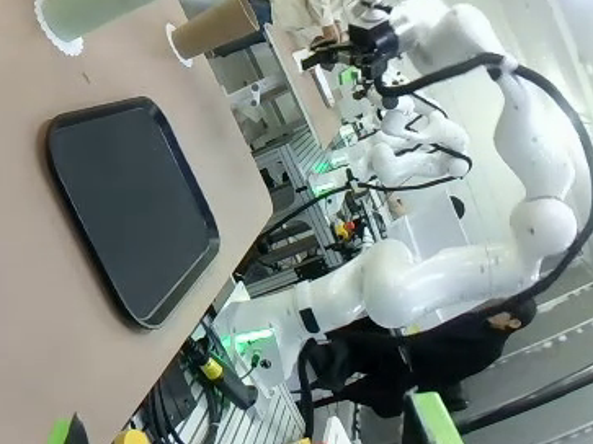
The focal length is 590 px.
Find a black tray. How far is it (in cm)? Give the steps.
Position in the image: (123, 177)
Edge pixels: (89, 109), (182, 295)
Span in pixels = √((182 - 89)² + (295 - 109)²) = 208 px
Physical span ≈ 26.1 cm
Distance = focal length × physical span / span in pixels = 590 × 26.1 / 208 = 74.0 cm
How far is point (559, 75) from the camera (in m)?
4.17
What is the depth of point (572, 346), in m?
3.90
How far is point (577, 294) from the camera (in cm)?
441.9
